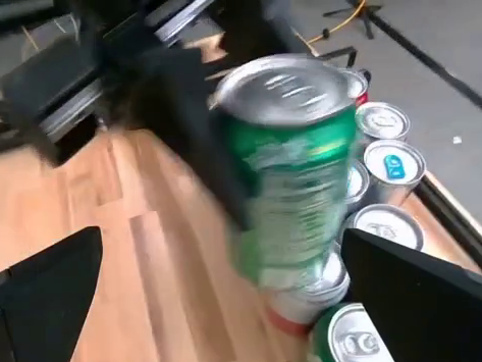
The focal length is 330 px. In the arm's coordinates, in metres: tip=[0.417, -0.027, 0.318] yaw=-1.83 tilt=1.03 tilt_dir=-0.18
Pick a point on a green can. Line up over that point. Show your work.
Green can: at (295, 173)
Spot straight below the gripper: below the picture
Gap right in the picture ~ 0.028 m
Gap up in the picture ~ 0.032 m
Picture right, in the arm's axes = (cos(yaw), sin(yaw)) = (cos(-1.83), sin(-1.83)) = (-0.256, -0.967)
Picture up, in the arm's axes = (-sin(yaw), cos(yaw)) = (0.967, -0.256)
Move = gap right * picture right + gap up * picture up = 0.028 * (-0.256, -0.967) + 0.032 * (0.967, -0.256) = (0.024, -0.035) m
Goal = tip + move = (0.417, -0.027) + (0.024, -0.035) = (0.441, -0.062) m
Distance to move = sqrt(0.024**2 + (-0.035)**2) = 0.042 m
Lined up already (within 0.02 m)? 0.042 >= 0.02, so no
